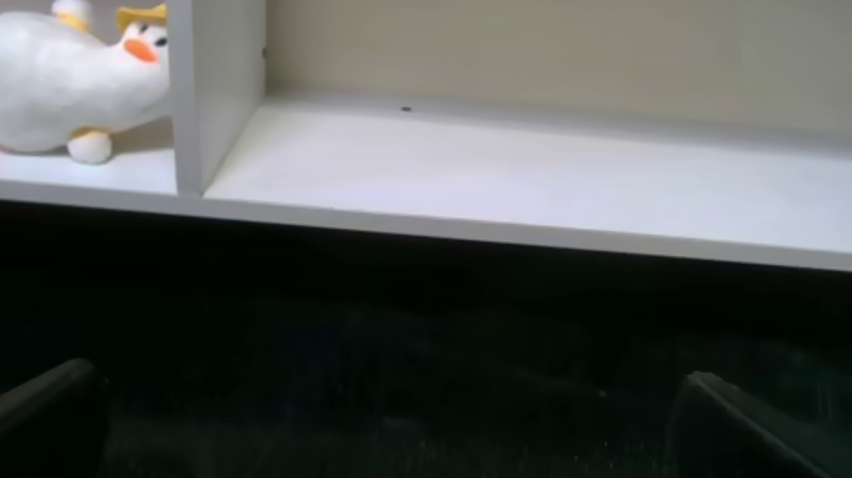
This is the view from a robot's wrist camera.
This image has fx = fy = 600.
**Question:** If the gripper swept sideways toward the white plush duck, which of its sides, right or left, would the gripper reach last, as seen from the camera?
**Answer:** Left.

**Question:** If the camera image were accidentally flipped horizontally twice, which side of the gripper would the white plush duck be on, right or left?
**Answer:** Left.

